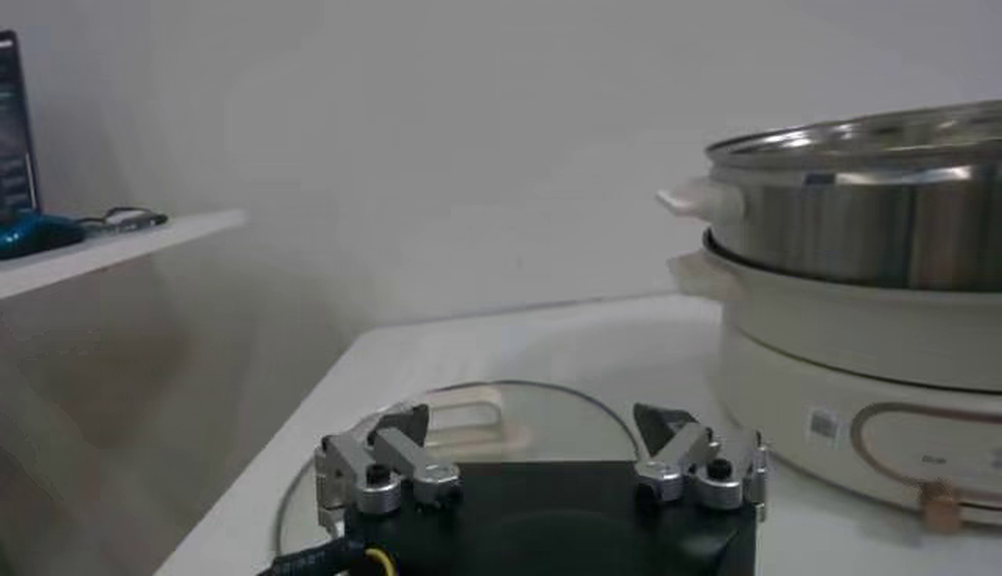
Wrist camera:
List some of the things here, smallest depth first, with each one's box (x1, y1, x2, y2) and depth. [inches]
- stainless steel steamer pot: [659, 100, 1002, 293]; 9.9 in
- white electric cooker: [658, 100, 1002, 531]; 10.9 in
- blue computer mouse: [0, 213, 85, 260]; 17.9 in
- black cable: [75, 207, 169, 236]; 22.8 in

